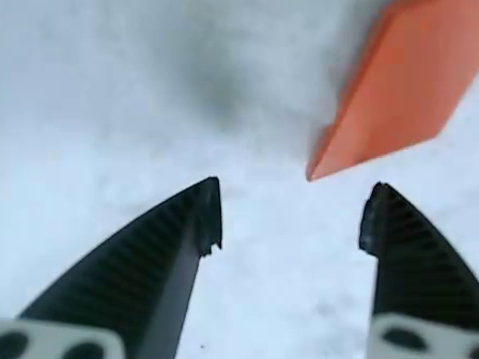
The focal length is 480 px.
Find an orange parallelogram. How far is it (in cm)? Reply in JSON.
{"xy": [433, 37], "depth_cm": 11.5}
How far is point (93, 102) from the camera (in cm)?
13.2
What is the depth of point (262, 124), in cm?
13.2
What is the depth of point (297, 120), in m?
0.13
